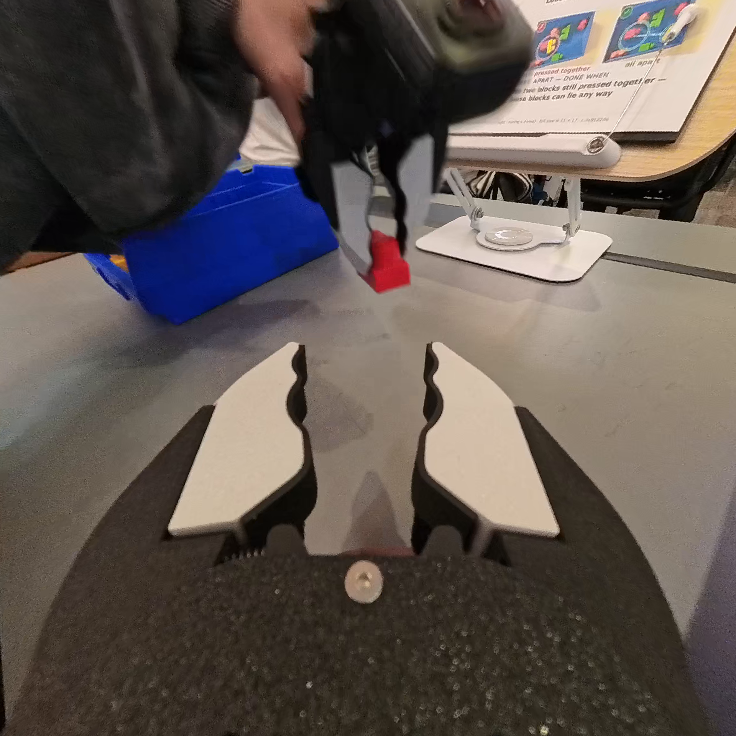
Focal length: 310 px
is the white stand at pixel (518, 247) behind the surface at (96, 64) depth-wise Yes.
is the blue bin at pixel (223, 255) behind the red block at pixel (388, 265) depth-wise Yes.
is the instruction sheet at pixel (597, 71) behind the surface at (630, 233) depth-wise No.
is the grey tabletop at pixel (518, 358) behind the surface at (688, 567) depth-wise Yes.
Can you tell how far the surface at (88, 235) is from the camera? 0.254 metres.
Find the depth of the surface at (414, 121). 0.185 metres.
